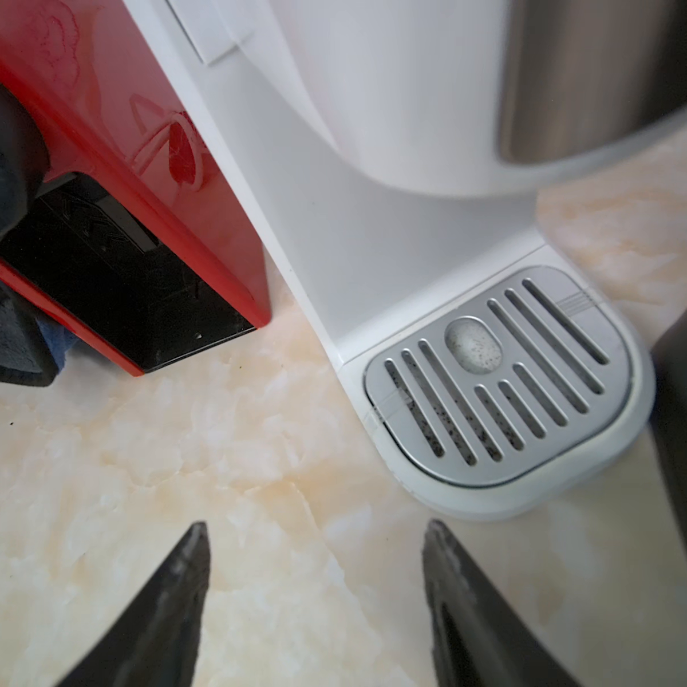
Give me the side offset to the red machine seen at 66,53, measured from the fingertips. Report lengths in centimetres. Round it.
It comes to 11 centimetres left.
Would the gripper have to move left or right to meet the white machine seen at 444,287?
That's right.
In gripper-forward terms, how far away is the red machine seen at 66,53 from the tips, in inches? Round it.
Looks like 5 inches.
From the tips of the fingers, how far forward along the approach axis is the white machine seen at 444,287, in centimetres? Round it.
12 centimetres in the pointing direction.
